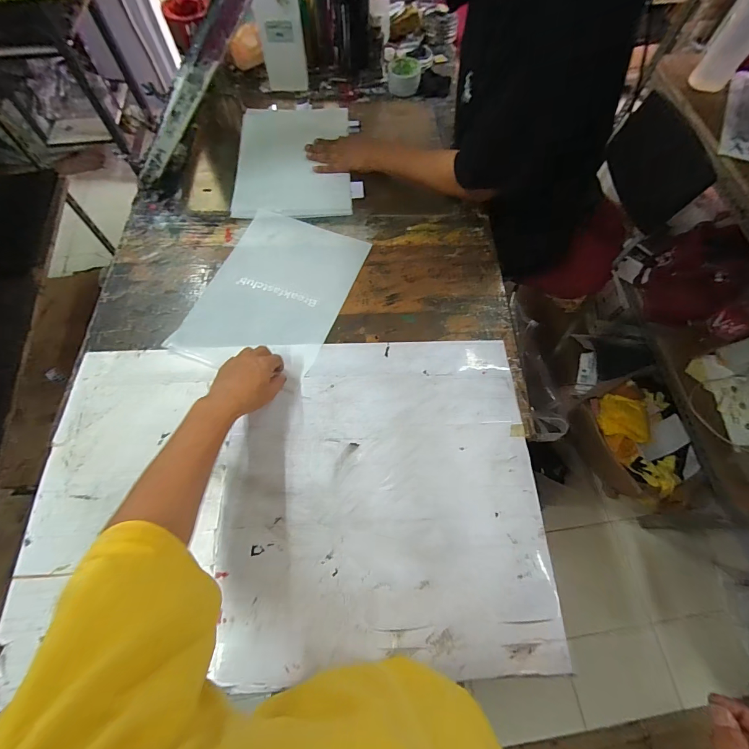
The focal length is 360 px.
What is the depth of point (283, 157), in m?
0.801
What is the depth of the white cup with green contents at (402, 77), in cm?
93.2
